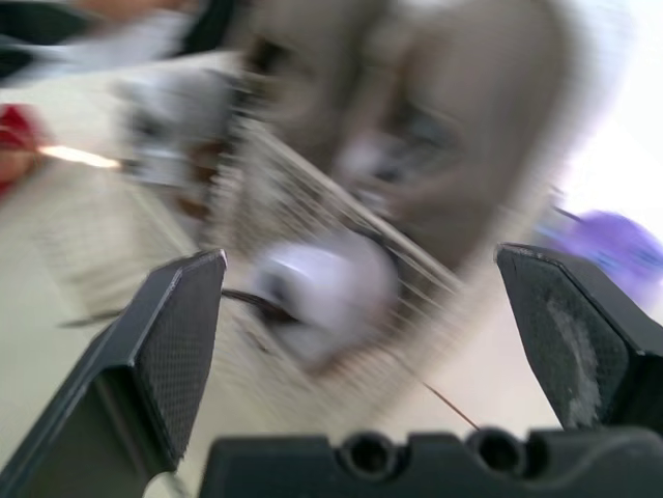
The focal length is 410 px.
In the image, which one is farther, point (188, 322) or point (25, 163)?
point (25, 163)

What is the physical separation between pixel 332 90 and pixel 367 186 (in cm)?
5.5

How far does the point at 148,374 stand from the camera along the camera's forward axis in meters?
0.063

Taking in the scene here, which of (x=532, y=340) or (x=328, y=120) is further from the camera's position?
(x=328, y=120)

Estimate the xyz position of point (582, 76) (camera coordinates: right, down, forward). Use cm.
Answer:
(9.3, -6.3, 14.8)

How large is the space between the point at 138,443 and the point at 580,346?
0.077m

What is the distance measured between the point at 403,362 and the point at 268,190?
135mm

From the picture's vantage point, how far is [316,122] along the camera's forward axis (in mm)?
219

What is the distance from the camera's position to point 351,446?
1.96 inches

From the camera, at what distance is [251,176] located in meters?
0.270

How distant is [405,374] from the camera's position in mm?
222

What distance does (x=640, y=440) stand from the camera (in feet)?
0.157

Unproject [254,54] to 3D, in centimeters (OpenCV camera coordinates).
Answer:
(-4.5, -10.9, 23.0)

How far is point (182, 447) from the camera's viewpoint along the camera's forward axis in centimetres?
7.3

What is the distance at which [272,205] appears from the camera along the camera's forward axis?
0.269 metres

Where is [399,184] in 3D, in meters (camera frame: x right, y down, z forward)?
(0.031, -0.028, 0.186)

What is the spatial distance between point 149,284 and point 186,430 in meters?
0.028

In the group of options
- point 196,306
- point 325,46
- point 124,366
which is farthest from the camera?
point 325,46

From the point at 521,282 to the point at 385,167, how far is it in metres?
0.108

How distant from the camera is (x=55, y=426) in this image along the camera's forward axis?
0.052 meters

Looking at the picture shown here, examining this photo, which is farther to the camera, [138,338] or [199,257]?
[199,257]

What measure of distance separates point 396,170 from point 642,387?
0.456 feet

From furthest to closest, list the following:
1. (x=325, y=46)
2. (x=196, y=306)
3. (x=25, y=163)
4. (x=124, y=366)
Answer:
(x=25, y=163) → (x=325, y=46) → (x=196, y=306) → (x=124, y=366)
